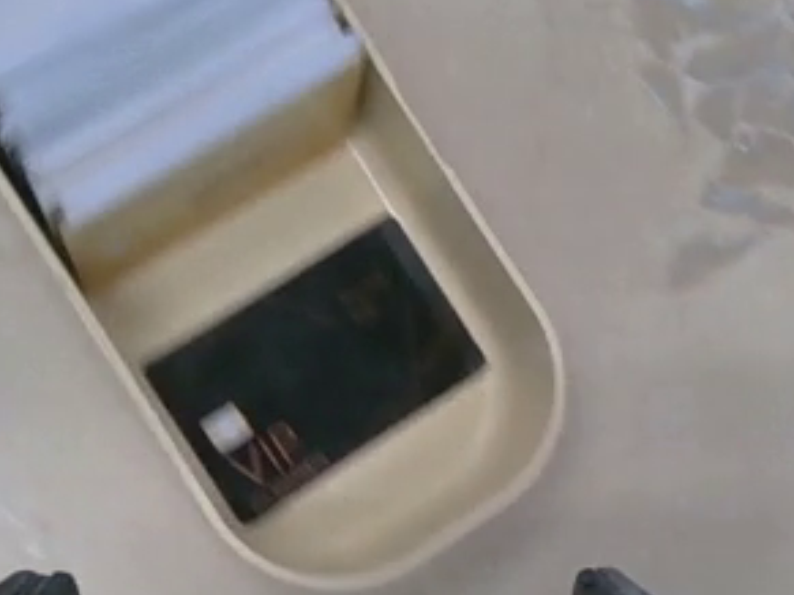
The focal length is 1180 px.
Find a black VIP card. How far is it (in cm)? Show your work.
Location: (304, 375)
Opposite edges: (191, 449), (439, 289)
Span in the image = sqrt((439 - 191)**2 + (449 - 289)**2) = 295 px
Real span ~ 8.5 cm
Distance from the camera = focal length * real span / span in the image = 1180 * 8.5 / 295 = 34.0 cm
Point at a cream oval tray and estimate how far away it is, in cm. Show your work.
Location: (448, 468)
Opposite edges: (102, 351), (429, 143)
Span in the image = sqrt((429 - 102)**2 + (351 - 143)**2) = 388 px
Real span ~ 10.7 cm
Distance from the camera = focal length * real span / span in the image = 1180 * 10.7 / 388 = 32.5 cm
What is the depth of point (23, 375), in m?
0.32
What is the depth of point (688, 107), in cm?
36.9
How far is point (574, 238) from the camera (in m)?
0.36
